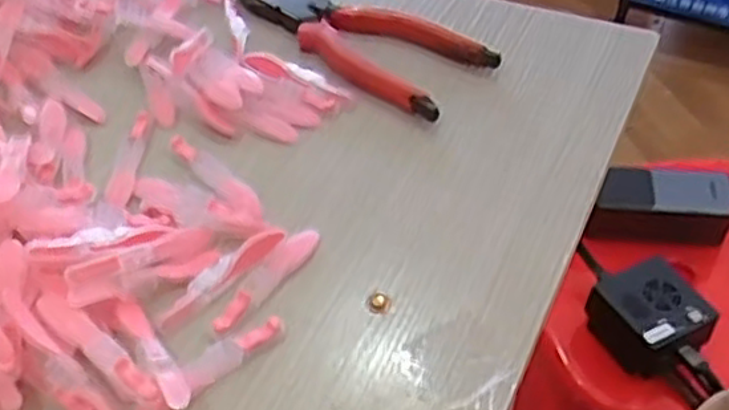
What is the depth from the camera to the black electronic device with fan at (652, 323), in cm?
68.3
